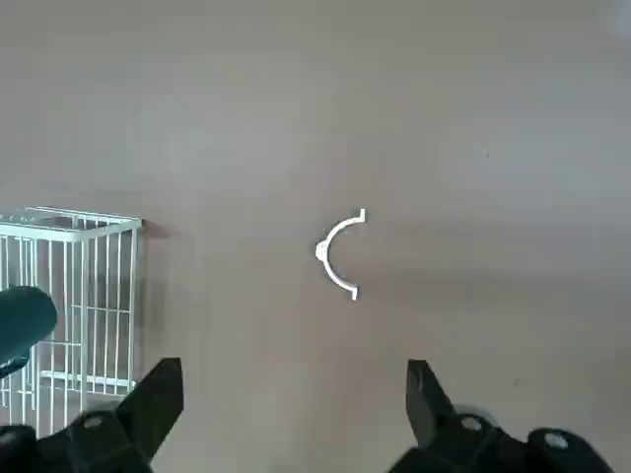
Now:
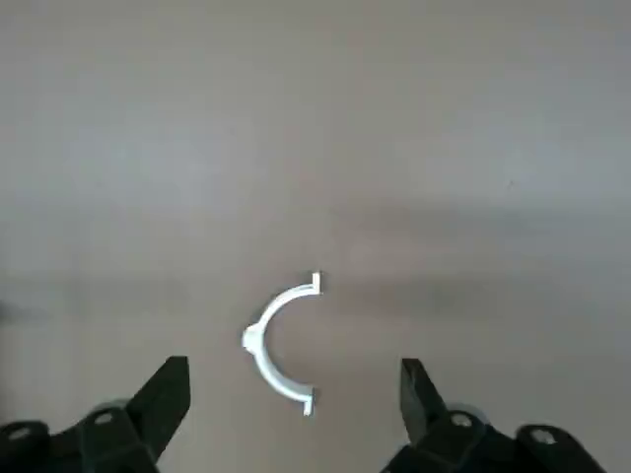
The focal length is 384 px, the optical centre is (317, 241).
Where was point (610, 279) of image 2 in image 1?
[546, 219]
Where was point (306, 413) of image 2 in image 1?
[353, 298]
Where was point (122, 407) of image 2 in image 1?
on the gripper
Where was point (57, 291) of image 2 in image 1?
[203, 218]
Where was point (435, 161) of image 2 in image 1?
[437, 142]
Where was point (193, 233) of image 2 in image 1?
[288, 183]
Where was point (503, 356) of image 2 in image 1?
[477, 266]
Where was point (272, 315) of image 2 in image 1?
[333, 236]
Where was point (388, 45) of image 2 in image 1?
[411, 71]
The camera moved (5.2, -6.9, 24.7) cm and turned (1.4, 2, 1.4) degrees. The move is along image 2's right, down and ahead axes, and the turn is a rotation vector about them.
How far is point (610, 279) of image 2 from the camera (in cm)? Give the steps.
In image 1: (546, 219)
Lens distortion: small
With the camera's turn undone = (546, 219) rotated by (-1.4, -2, -1.4) degrees = (527, 223)
Parallax in x = 527 - 610 = -83 px
Pixels from centre = 527 - 317 = 210 px
Depth = (focal length * move right - pixels from centre * move ahead) / parallax = (384 * 5.2 - 210 * 24.7) / (-83) = (1996.8 - 5187) / (-83) = -3190.2 / (-83) = 38.4 cm
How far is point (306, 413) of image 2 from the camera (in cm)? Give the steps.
In image 1: (353, 298)
Lens distortion: small
With the camera's turn undone = (353, 298) rotated by (-1.4, -2, -1.4) degrees = (341, 307)
Parallax in y = 307 - 413 = -106 px
Pixels from centre = 307 - 241 = 66 px
Depth = (focal length * move down - pixels from centre * move ahead) / parallax = (384 * (-6.9) - 66 * 24.7) / (-106) = (-2649.6 - 1630.2) / (-106) = -4279.8 / (-106) = 40.4 cm
